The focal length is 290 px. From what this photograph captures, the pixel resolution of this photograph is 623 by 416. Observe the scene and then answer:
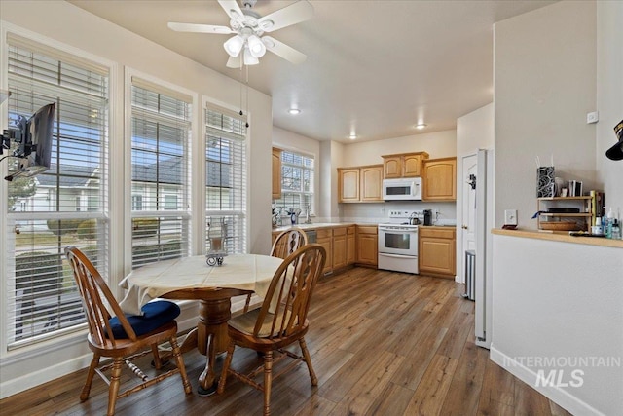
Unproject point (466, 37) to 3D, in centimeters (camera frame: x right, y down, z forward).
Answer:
(135, -148, 247)

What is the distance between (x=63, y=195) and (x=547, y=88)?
12.3 feet

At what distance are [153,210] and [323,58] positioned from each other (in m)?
2.21

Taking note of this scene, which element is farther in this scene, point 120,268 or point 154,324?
point 120,268

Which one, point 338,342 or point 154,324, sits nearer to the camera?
point 154,324

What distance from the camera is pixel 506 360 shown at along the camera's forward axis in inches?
85.6

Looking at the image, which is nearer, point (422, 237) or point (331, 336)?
point (331, 336)

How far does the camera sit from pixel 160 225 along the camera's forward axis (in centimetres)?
274

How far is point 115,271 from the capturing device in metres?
2.38

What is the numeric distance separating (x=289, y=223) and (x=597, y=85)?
178 inches

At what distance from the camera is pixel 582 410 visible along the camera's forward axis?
1634 millimetres

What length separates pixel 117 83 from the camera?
2.38 metres

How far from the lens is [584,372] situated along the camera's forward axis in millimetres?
1636

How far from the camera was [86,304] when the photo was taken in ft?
5.37

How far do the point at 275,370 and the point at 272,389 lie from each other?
0.21 meters

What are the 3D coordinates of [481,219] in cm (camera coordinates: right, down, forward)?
(156, 11, 262)

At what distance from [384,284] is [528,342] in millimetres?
2615

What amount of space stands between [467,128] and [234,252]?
13.0 ft

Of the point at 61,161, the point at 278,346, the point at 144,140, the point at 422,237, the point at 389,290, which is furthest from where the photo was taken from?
the point at 422,237

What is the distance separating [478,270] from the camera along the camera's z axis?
2596mm

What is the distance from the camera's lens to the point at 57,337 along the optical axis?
2.08m

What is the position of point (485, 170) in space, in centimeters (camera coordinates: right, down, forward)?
(158, -34, 259)

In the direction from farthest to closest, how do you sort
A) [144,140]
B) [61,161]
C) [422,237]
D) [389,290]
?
1. [422,237]
2. [389,290]
3. [144,140]
4. [61,161]
